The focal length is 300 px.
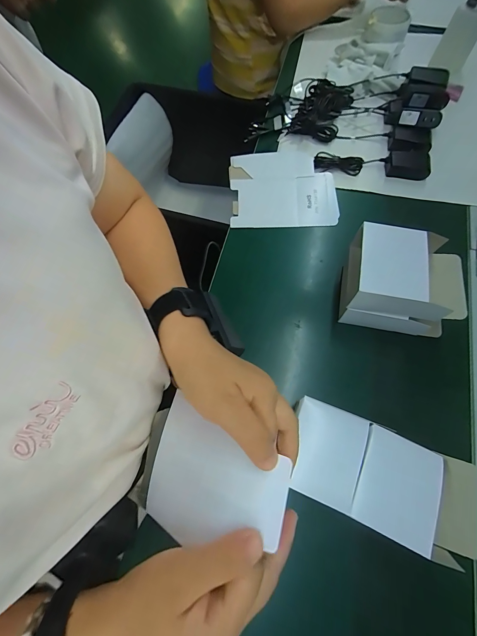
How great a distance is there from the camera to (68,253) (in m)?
0.154

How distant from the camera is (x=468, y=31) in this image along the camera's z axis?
1.925 ft

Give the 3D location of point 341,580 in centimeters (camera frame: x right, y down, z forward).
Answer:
(21.9, 55.3, 65.4)

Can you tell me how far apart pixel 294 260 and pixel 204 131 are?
2.085 ft

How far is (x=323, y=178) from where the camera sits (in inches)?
21.30

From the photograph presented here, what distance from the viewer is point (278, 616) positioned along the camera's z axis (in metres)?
0.606

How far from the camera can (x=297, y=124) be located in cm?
57.5

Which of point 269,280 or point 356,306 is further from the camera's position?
point 269,280

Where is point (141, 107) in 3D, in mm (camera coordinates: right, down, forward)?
(-281, -613, 832)

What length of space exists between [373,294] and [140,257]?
0.878ft

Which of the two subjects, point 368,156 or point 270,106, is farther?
point 270,106

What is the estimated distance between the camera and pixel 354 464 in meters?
0.351

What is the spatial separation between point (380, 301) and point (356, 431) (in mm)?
160

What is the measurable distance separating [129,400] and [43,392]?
0.073m

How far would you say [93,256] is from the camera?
0.168 m

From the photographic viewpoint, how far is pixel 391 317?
1.318 ft

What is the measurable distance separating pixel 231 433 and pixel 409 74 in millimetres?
765

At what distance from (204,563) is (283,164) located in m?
0.580

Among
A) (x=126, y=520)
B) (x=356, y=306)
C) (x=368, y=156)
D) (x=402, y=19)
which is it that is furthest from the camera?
(x=402, y=19)

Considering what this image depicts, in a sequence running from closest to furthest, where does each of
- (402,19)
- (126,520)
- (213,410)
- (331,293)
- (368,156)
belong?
(213,410) < (126,520) < (331,293) < (368,156) < (402,19)

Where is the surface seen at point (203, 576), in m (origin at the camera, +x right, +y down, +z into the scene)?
(-0.020, 0.150, 0.180)

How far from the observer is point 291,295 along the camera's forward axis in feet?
1.641

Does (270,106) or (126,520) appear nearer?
(126,520)
